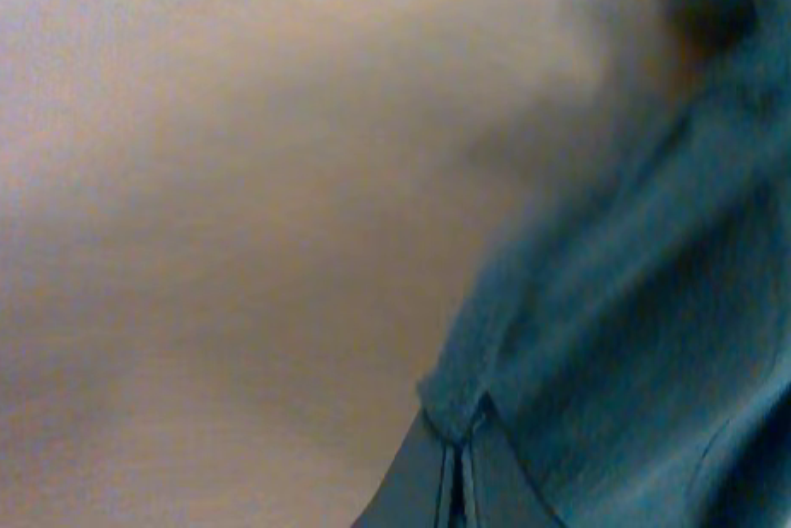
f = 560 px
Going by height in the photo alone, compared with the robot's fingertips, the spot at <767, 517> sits lower.
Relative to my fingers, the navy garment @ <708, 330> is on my right.
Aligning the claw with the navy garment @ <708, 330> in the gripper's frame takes 0.102 m to the right and 0.070 m down.
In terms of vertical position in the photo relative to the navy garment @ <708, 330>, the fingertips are further down.
